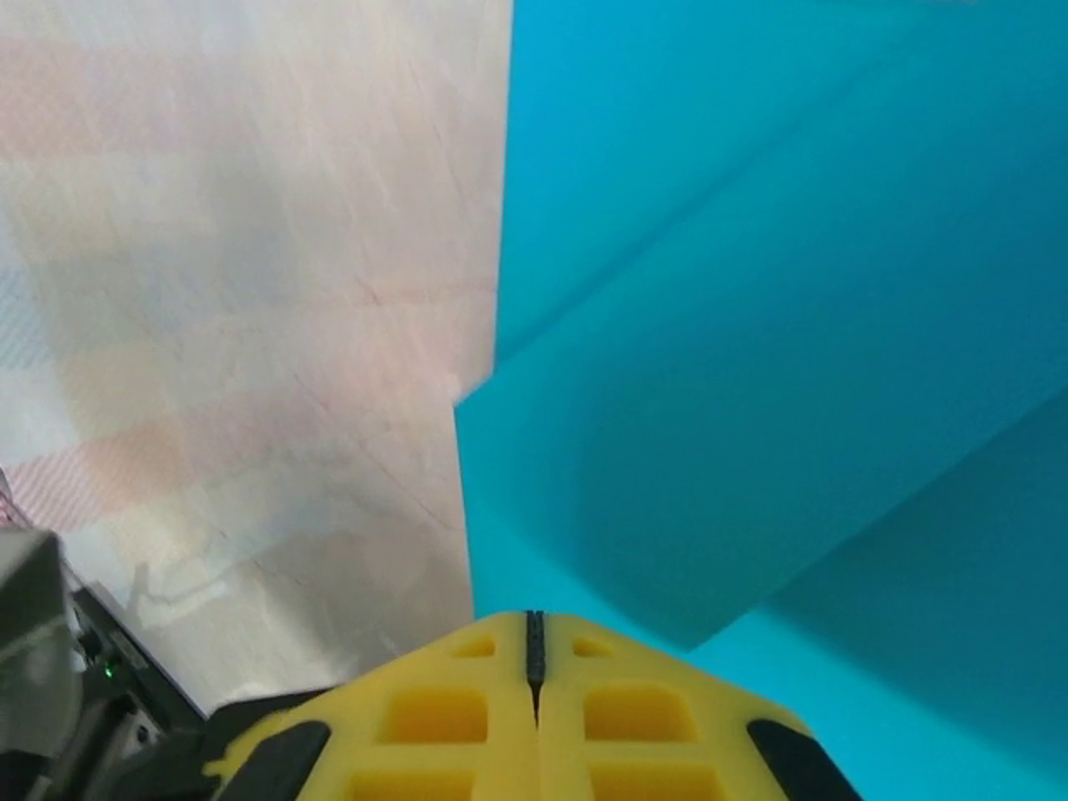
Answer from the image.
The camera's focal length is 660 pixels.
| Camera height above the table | 8.0 centimeters |
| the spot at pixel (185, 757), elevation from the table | 5.4 centimeters |
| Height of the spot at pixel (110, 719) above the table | 5.9 centimeters |
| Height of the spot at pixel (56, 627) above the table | 6.5 centimeters |
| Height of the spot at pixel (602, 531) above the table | 0.0 centimeters |
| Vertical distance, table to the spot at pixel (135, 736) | 5.6 centimeters |
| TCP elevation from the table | 2.6 centimeters |
